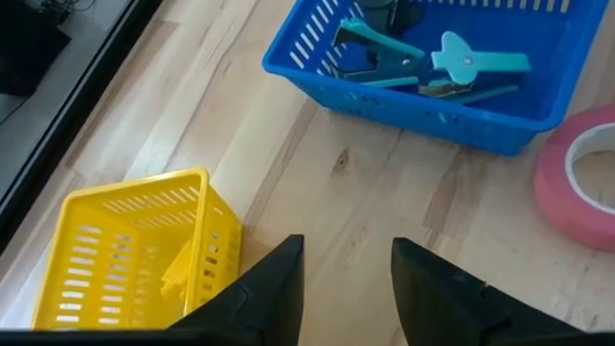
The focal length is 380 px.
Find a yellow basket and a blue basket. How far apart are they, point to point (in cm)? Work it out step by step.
Yellow basket: at (126, 259), depth: about 26.6 cm
Blue basket: at (438, 112), depth: about 17.2 cm
Difference in the image plane: about 20.9 cm
Depth difference = 26.6 - 17.2 = 9.4 cm
Distance = sqrt(difference in the image plane^2 + depth difference^2) = sqrt(20.9^2 + 9.4^2) = 22.9 cm
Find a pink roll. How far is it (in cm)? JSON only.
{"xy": [613, 172], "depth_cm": 18.1}
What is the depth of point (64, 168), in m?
0.356
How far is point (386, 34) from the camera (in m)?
0.234
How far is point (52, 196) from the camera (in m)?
0.347
